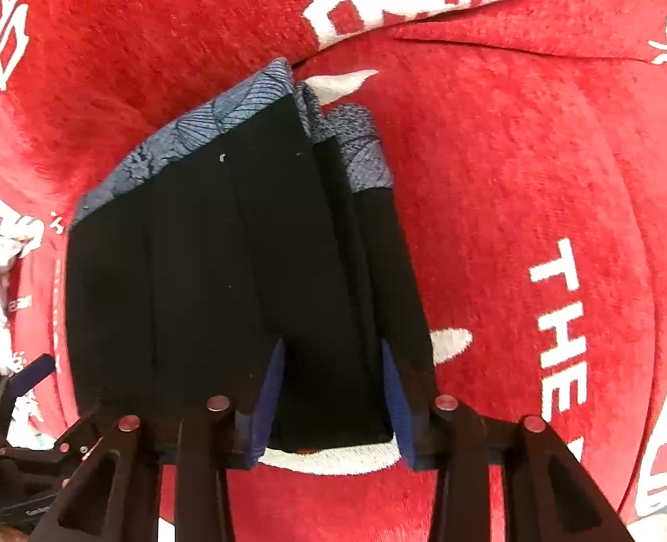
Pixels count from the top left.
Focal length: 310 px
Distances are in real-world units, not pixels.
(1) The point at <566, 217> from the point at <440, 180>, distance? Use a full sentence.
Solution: The point at <566, 217> and the point at <440, 180> sit about 3.4 in from each other.
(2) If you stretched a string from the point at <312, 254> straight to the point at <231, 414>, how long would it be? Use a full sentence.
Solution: The distance of the point at <312, 254> from the point at <231, 414> is about 2.8 in.
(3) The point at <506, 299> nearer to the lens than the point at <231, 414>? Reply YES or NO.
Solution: NO
